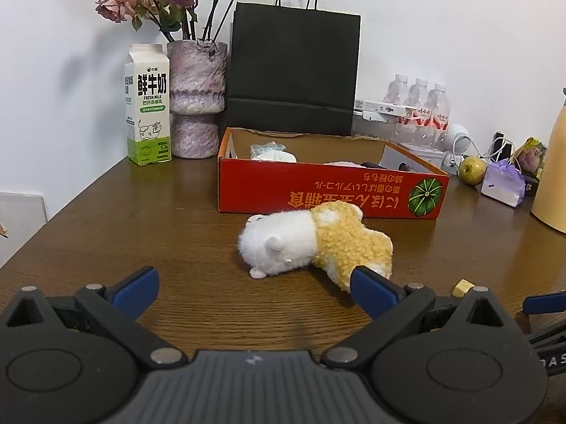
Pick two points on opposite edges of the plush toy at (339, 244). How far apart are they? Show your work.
Physical span ~ 13.0 cm
Edges: (242, 232), (392, 252)
Span in pixels = sqrt((392 - 242)**2 + (252 - 232)**2) = 151 px
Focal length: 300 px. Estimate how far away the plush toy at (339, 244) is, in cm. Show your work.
Depth = focal length * physical span / span in pixels = 300 * 13.0 / 151 = 25.8 cm
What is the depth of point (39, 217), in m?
0.770
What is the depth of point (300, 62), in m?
0.543
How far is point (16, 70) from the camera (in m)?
0.606
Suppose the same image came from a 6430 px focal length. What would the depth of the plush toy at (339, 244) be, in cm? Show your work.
Depth = focal length * physical span / span in pixels = 6430 * 13.0 / 151 = 553.6 cm
